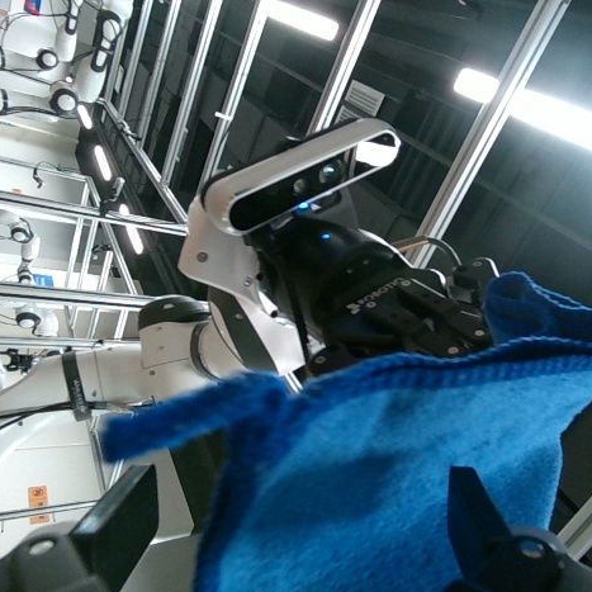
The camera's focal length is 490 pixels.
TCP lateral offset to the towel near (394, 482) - Right: 2.7 cm.
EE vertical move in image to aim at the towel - Up.
